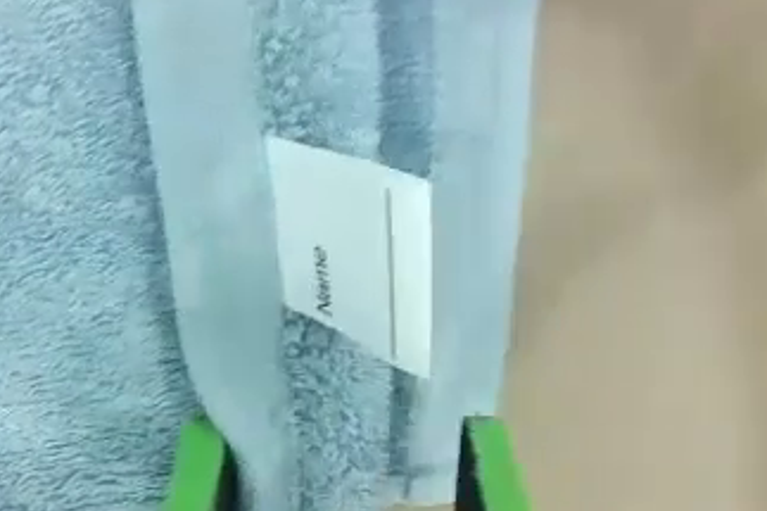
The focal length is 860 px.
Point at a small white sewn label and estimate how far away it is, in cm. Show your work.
Pixel: (352, 217)
Endpoints: (279, 256), (430, 256)
Apparent size = 430 − 279 = 151 px
Real size ≈ 2.4 cm
Depth = focal length × real size ÷ apparent size = 860 × 2.4 ÷ 151 = 13.7 cm
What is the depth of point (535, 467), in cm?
18.3
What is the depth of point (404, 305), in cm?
14.1
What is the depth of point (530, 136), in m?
0.148
